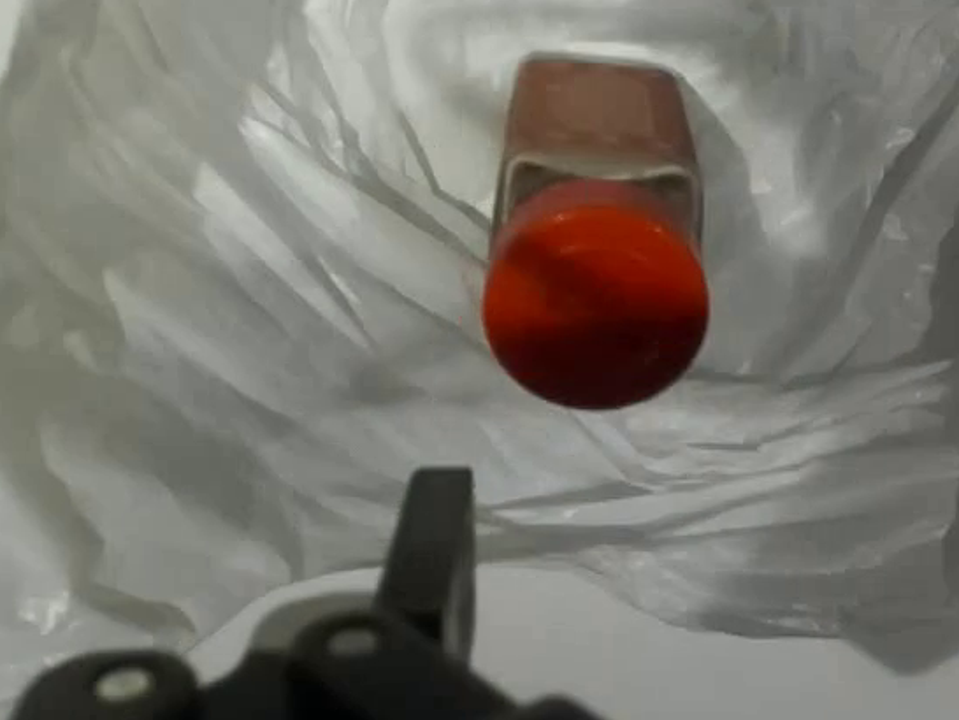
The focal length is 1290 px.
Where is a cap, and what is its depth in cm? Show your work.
Position in the image: (594, 297)
Edge pixels: (585, 408), (608, 181)
Size in the image = √((608 − 585)² + (408 − 181)²) = 228 px
Physical size ≈ 4.4 cm
Depth = focal length × physical size ÷ size in the image = 1290 × 4.4 ÷ 228 = 24.9 cm
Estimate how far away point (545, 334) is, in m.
0.244
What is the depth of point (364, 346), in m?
0.316
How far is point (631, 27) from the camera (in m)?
0.320
